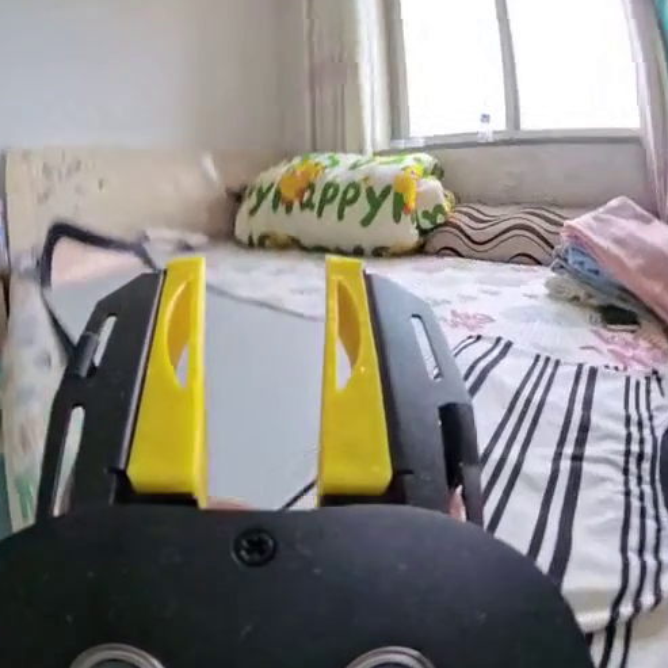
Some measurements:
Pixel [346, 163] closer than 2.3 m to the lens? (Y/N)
Y.
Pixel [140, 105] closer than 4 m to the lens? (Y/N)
Y.
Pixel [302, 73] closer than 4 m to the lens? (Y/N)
Y.
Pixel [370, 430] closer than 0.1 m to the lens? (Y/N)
Y.
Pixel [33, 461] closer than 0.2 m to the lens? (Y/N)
N.
